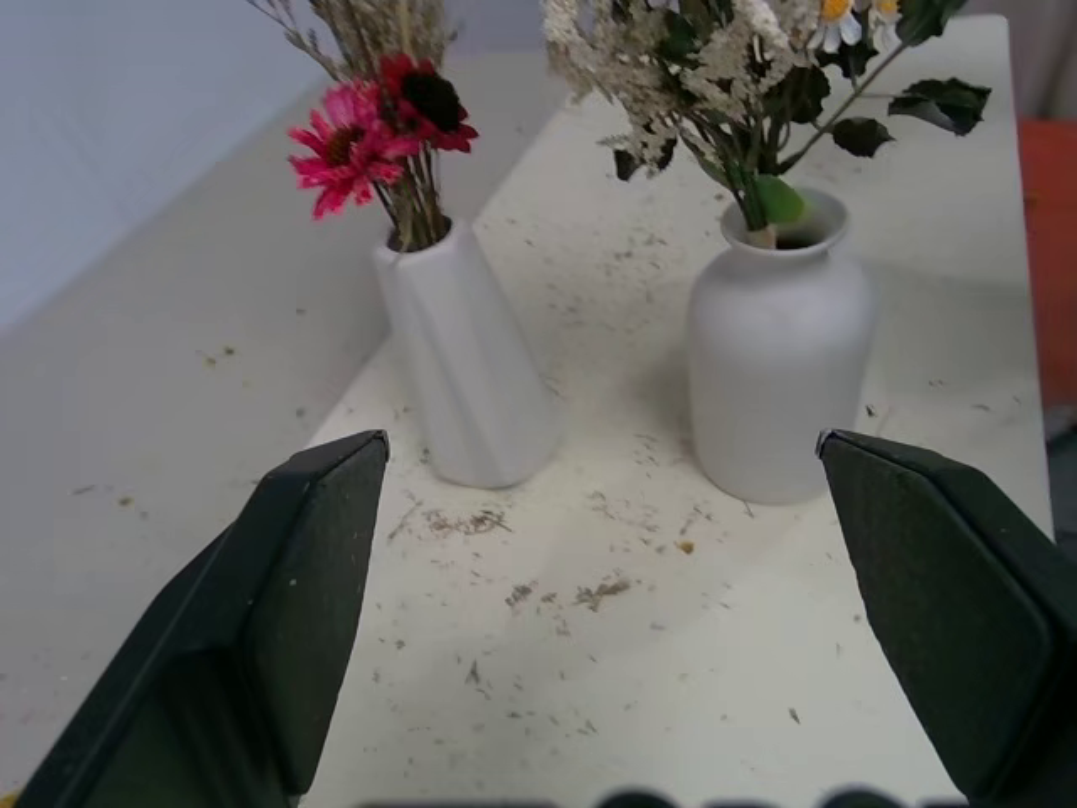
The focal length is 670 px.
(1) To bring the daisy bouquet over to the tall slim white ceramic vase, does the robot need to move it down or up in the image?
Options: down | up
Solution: down
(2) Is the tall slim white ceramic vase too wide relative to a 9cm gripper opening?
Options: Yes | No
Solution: No
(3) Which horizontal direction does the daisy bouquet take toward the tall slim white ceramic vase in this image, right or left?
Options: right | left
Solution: left
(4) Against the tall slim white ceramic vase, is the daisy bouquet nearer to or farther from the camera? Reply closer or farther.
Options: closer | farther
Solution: closer
